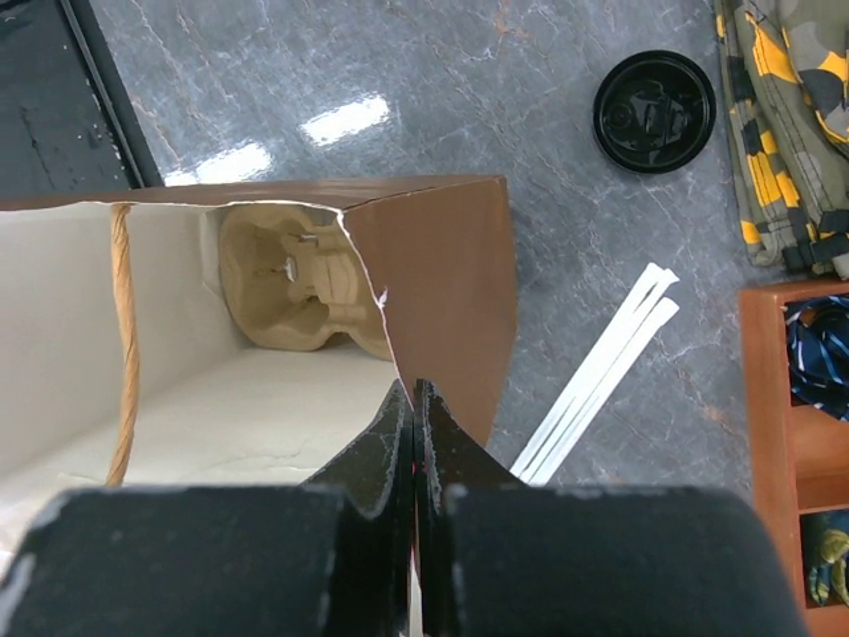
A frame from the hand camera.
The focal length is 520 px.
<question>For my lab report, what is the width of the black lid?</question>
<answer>3.6 inches wide.</answer>
